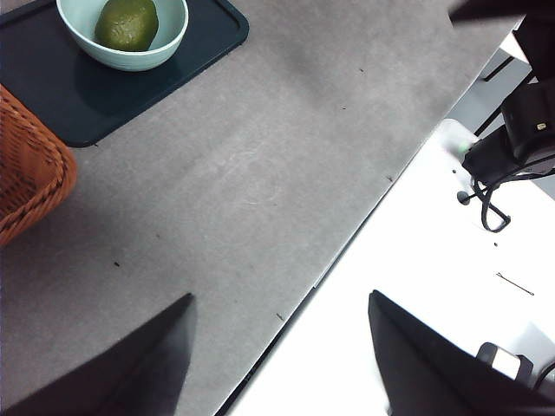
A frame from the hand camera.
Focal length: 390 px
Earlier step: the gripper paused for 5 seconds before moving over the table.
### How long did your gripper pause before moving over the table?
5 seconds.

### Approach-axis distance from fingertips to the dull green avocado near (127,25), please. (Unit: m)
0.335

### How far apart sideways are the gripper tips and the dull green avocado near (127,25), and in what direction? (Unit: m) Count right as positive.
-0.159

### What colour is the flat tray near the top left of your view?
The tray is a very dark blue-black.

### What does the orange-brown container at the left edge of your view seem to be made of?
It seems to be made of woven wicker or a similar woven material.

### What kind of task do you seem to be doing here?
Tabletop pick-and-place, probably with food items.

